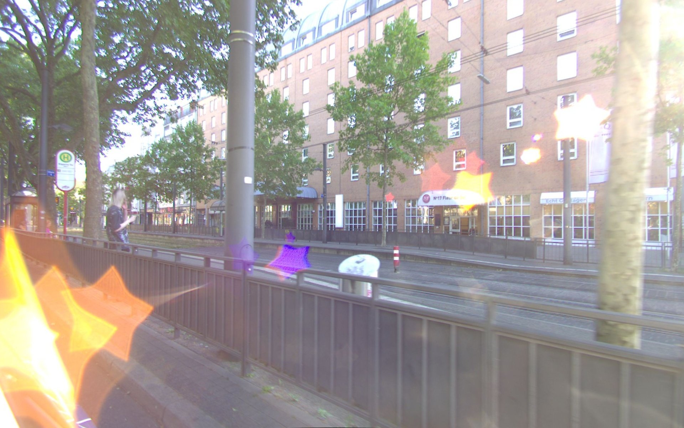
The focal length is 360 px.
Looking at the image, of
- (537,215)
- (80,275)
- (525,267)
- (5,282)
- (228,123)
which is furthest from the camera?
(537,215)

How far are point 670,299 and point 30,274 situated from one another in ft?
47.3

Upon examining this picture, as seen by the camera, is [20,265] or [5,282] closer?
[5,282]

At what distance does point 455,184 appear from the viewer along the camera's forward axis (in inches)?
1182

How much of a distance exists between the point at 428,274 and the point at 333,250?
781 cm

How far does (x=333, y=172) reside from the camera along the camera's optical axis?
39.6m

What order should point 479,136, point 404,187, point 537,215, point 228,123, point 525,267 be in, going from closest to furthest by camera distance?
1. point 228,123
2. point 525,267
3. point 537,215
4. point 479,136
5. point 404,187

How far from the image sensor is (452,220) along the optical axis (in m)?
30.4

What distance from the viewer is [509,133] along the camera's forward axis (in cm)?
2708

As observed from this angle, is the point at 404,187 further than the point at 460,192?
Yes

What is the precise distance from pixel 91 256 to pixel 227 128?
4.74 meters

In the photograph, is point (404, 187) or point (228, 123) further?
point (404, 187)

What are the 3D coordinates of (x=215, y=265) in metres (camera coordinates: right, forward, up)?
(-3.48, 10.21, -1.47)

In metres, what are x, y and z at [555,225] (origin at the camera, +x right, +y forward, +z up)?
(15.42, 25.07, -0.90)

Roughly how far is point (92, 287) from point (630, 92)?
8.28 metres

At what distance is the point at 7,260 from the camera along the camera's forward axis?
12.3 m

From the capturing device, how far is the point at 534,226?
25.8m

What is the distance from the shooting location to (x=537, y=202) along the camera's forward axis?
25.7 meters

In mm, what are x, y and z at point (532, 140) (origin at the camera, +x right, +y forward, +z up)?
(14335, 26087, 5170)

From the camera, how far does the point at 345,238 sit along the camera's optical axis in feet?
71.6

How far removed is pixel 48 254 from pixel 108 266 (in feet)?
16.0

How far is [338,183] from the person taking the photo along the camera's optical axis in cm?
3924

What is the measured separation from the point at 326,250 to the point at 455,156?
57.0ft
